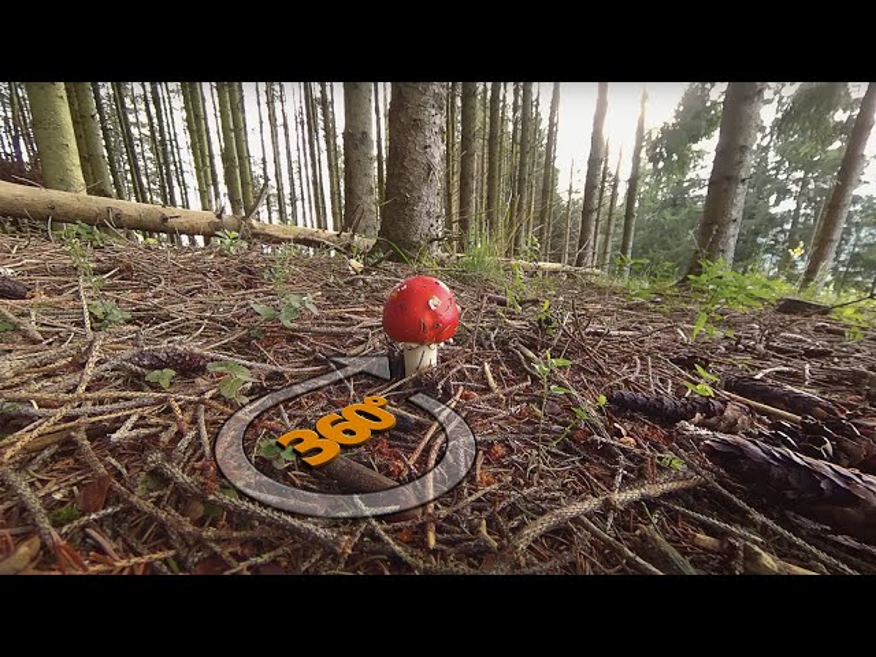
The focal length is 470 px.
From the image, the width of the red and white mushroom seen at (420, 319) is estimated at 7 centimetres.
